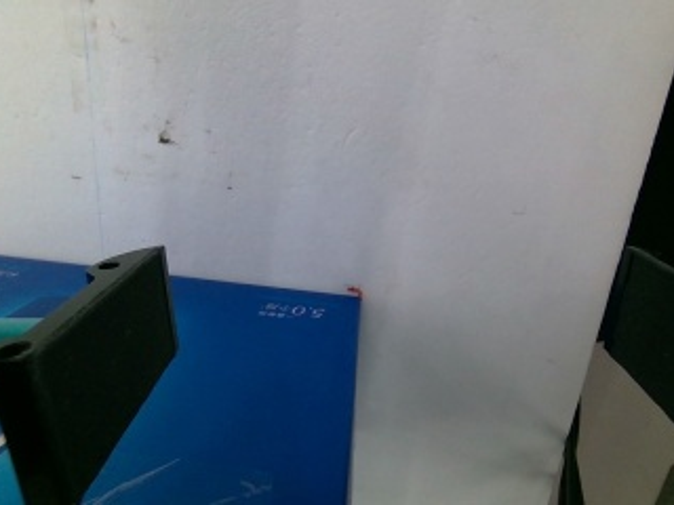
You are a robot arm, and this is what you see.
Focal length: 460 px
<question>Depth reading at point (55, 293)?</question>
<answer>0.235 m</answer>
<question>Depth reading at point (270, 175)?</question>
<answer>0.252 m</answer>
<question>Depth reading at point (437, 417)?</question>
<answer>0.293 m</answer>
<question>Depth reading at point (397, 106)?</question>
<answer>0.237 m</answer>
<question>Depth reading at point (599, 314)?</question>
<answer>0.264 m</answer>
